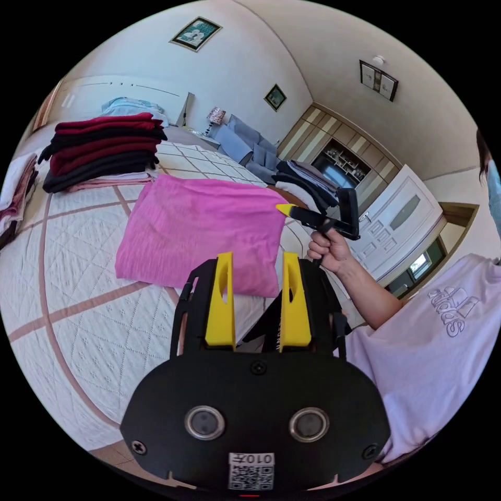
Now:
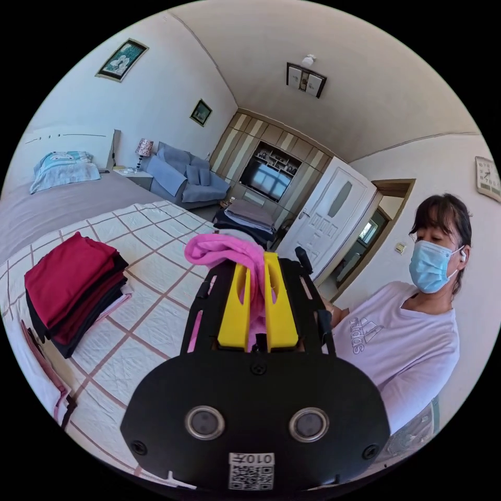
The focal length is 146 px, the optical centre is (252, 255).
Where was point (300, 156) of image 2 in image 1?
[370, 162]
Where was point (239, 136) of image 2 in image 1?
[311, 130]
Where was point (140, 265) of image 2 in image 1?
[180, 172]
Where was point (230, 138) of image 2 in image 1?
[302, 130]
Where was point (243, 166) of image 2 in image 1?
[311, 159]
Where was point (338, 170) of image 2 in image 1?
[408, 181]
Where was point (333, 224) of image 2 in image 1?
[393, 238]
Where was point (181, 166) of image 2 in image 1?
[249, 142]
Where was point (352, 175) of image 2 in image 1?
[420, 189]
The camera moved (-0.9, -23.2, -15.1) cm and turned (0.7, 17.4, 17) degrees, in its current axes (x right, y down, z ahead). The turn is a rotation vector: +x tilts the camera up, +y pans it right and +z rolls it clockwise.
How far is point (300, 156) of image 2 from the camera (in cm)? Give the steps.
Same point in image 1: (370, 162)
Lens distortion: too large to triangulate
Estimated depth ≈ 333.7 cm
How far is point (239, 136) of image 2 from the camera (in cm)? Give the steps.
Same point in image 1: (311, 130)
Lens distortion: too large to triangulate
Estimated depth ≈ 330.4 cm
